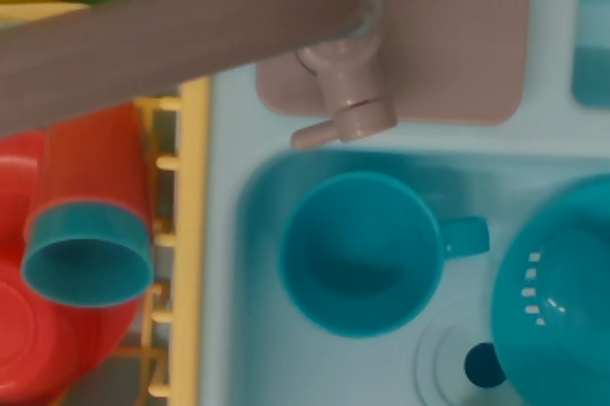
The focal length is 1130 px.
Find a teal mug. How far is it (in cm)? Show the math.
Position in the image: (366, 249)
Opposite edges: (342, 335), (409, 188)
Span in the image = sqrt((409 - 342)**2 + (335 - 188)**2) = 162 px
Real span ~ 5.7 cm
Distance from the camera = focal length * real span / span in the image = 1130 * 5.7 / 162 = 39.8 cm
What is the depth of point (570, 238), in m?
0.41
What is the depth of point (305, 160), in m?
0.41
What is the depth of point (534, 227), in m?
0.43
